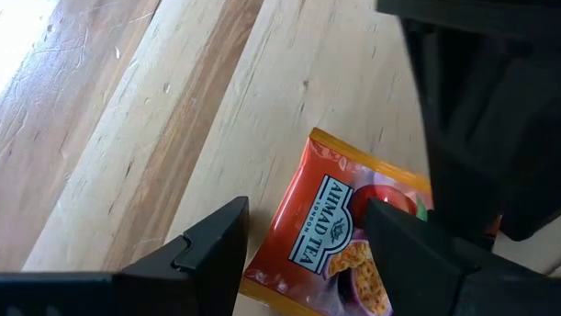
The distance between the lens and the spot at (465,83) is 3.0 in.
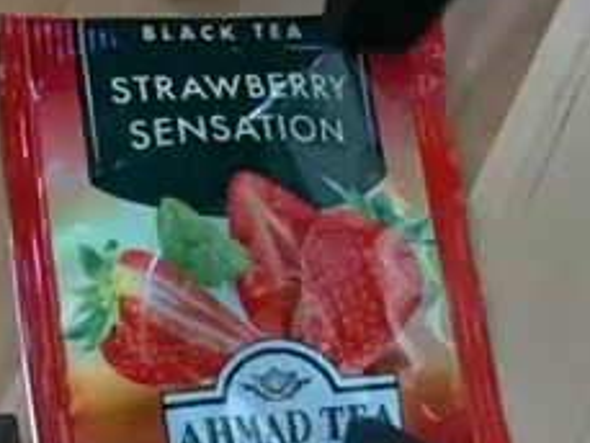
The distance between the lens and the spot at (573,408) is 3.9 in.
